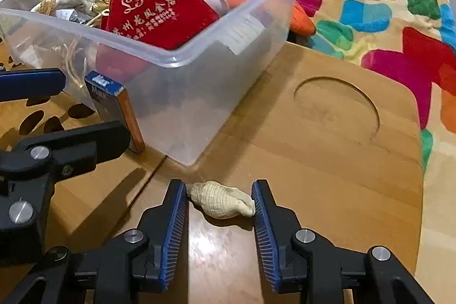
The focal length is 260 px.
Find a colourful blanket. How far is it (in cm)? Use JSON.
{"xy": [405, 24], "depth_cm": 39.5}
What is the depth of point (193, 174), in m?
0.136
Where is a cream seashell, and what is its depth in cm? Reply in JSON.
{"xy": [220, 199], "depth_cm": 11.1}
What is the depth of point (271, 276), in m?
0.066
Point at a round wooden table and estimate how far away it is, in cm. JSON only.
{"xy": [303, 164], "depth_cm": 13.9}
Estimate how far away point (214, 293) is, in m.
0.096
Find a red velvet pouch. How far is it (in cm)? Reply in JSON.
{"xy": [158, 15], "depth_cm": 14.3}
